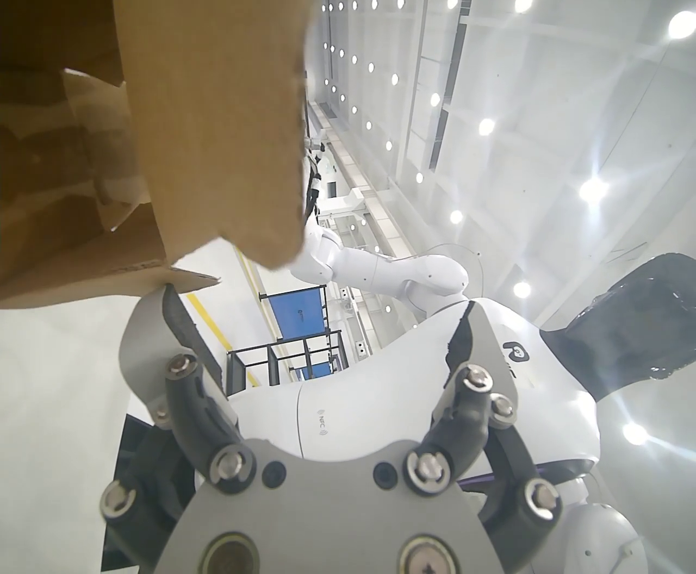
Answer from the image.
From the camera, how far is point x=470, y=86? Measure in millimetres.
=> I'd say 3810 mm.
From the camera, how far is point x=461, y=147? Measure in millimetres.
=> I'd say 4291 mm.
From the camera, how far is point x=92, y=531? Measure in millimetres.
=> I'd say 220 mm.
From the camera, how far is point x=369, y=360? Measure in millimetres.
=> I'd say 468 mm.
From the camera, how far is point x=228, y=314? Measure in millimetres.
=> I'd say 2664 mm.
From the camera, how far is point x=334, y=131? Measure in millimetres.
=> I'd say 6950 mm.
